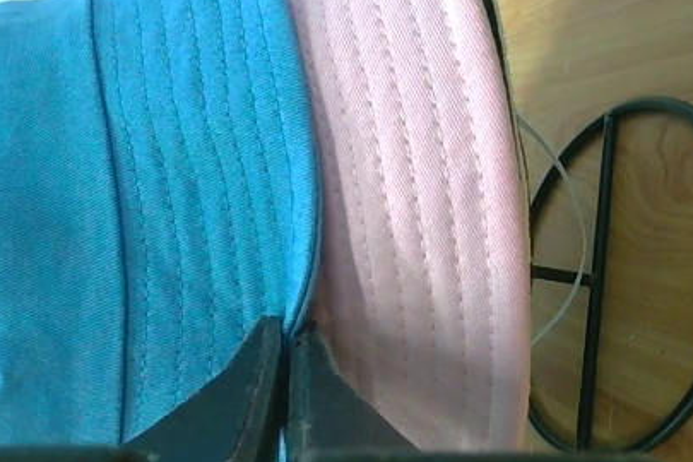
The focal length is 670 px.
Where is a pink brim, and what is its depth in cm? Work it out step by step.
Location: (421, 298)
Edge pixels: (321, 157), (510, 128)
Size in the image = √((510 - 321)² + (157 - 128)²) = 191 px
True size ≈ 3.8 cm
Depth = focal length × true size / size in the image = 670 × 3.8 / 191 = 13.3 cm
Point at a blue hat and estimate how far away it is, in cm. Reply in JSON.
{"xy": [45, 209], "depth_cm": 14.9}
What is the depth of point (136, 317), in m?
0.145
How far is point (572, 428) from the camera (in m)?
0.265
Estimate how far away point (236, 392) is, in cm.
9.8
